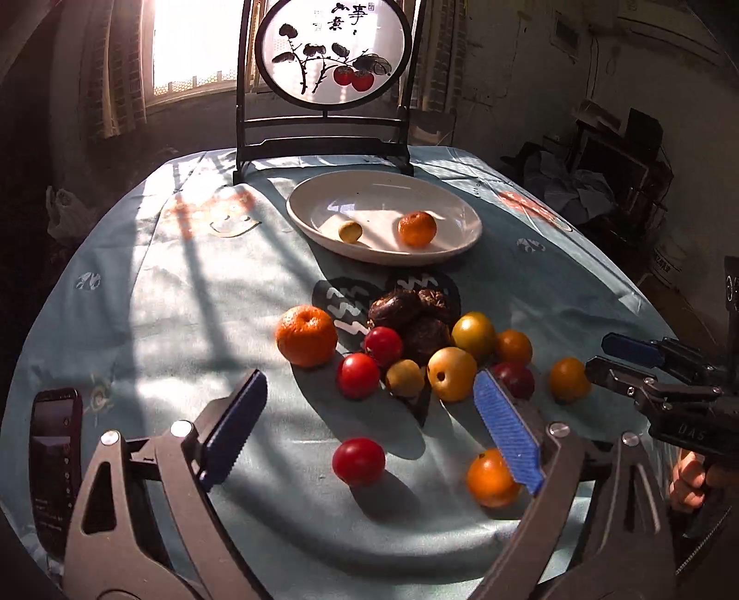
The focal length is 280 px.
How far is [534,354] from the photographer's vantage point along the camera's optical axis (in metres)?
0.232

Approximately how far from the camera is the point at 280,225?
346mm

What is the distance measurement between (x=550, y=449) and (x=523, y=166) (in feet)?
4.380

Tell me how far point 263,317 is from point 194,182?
1.311 feet

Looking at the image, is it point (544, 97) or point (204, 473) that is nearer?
point (204, 473)

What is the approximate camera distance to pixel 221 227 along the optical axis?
0.332 m

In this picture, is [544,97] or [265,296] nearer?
[265,296]

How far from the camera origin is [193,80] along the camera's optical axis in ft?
2.348

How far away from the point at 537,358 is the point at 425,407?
0.412ft

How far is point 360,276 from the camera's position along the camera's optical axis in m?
0.289

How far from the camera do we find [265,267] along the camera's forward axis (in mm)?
283

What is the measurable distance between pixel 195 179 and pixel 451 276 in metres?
0.508

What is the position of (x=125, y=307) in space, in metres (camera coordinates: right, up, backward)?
(-0.249, -0.015, -0.211)

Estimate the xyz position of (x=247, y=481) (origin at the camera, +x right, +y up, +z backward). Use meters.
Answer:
(-0.074, -0.114, -0.133)

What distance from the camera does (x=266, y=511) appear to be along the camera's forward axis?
120 mm

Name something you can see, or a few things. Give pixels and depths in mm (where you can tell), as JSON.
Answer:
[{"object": "small yellow-green fruit", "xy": [350, 231], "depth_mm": 312}, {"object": "lone red tomato", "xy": [359, 462], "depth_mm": 136}, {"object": "phone", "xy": [53, 462]}, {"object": "round painted screen", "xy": [330, 53], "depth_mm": 398}, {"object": "orange fruit", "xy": [492, 478], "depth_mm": 124}, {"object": "mandarin", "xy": [306, 336], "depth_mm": 188}]

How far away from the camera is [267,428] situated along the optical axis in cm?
16.5

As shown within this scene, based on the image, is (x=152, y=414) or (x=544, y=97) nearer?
(x=152, y=414)
